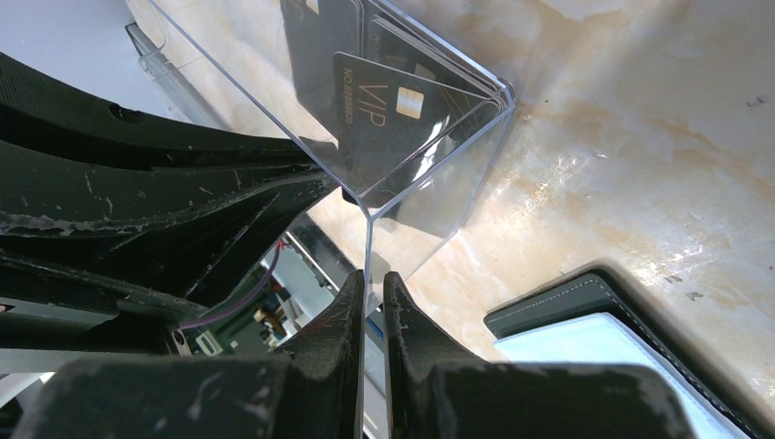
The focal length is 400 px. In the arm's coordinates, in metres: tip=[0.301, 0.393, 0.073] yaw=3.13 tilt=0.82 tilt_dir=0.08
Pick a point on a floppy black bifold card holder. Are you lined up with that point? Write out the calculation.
Floppy black bifold card holder: at (590, 293)
Spot straight below the gripper: (460, 209)
Gap right in the picture ≈ 0.058 m
Gap up in the picture ≈ 0.004 m
Picture right, in the arm's axes = (cos(yaw), sin(yaw)) = (cos(3.13), sin(3.13)) = (-1.000, 0.012)
Picture up, in the arm's axes = (-sin(yaw), cos(yaw)) = (-0.012, -1.000)
Move = gap right * picture right + gap up * picture up = 0.058 * (-1.000, 0.012) + 0.004 * (-0.012, -1.000) = (-0.058, -0.003) m
Target = tip + move = (0.301, 0.393) + (-0.058, -0.003) = (0.243, 0.390) m
Distance to move = sqrt((-0.058)^2 + (-0.003)^2) = 0.058 m
Lined up (within 0.02 m)? 0.058 >= 0.02, so no
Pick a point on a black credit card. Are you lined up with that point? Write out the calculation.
Black credit card: at (321, 22)
Spot straight below the gripper: (460, 209)
Gap right in the picture ≈ -0.090 m
Gap up in the picture ≈ 0.046 m
Picture right, in the arm's axes = (cos(yaw), sin(yaw)) = (cos(3.13), sin(3.13)) = (-1.000, 0.012)
Picture up, in the arm's axes = (-sin(yaw), cos(yaw)) = (-0.012, -1.000)
Move = gap right * picture right + gap up * picture up = -0.090 * (-1.000, 0.012) + 0.046 * (-0.012, -1.000) = (0.089, -0.047) m
Target = tip + move = (0.301, 0.393) + (0.089, -0.047) = (0.390, 0.346) m
Distance to move = sqrt(0.089^2 + (-0.047)^2) = 0.101 m
Lined up (within 0.02 m)? 0.101 >= 0.02, so no
